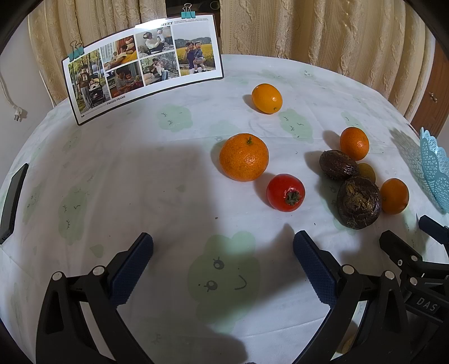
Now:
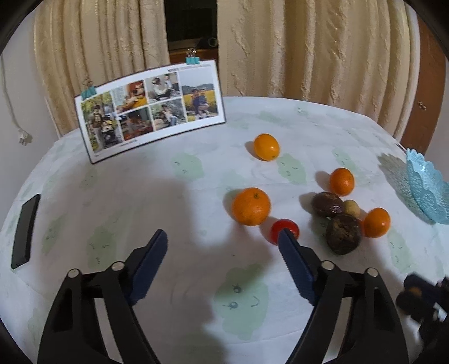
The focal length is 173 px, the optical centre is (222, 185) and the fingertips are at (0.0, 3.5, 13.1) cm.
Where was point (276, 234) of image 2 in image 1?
[273, 195]
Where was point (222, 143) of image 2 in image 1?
[217, 95]
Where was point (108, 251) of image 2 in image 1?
[78, 212]
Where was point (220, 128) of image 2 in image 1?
[216, 82]
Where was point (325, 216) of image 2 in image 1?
[336, 178]
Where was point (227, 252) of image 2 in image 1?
[208, 214]
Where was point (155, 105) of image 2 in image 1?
[145, 59]
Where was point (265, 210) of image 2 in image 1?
[260, 160]
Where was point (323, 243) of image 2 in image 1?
[333, 212]
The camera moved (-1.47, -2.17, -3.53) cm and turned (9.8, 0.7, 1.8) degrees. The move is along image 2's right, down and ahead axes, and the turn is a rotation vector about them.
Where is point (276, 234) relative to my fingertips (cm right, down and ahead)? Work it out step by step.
In image 1: (273, 195)
Lens distortion: too large to triangulate
Depth ≈ 14.9 cm
Right of the camera ≈ 4.9 cm
Down from the camera ≈ 4.6 cm
Offset = (right, down, depth) − fingertips = (4.9, 4.6, 14.9) − (0.0, 3.5, 13.1) = (4.9, 1.1, 1.8) cm
Between the fingers? maybe
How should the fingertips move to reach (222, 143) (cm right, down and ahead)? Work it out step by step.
In image 1: (217, 95)
Lens distortion: too large to triangulate
Depth ≈ 29.3 cm
Right of the camera = (x − centre x) × depth ÷ focal length = (222 − 222) × 29.3 ÷ 173 = 0.0 cm
Down from the camera = (y − centre y) × depth ÷ focal length = (143 − 185) × 29.3 ÷ 173 = -7.1 cm
Offset = (right, down, depth) − fingertips = (0.0, -7.1, 29.3) − (0.0, 3.5, 13.1) = (0.0, -10.6, 16.2) cm
Between the fingers? no
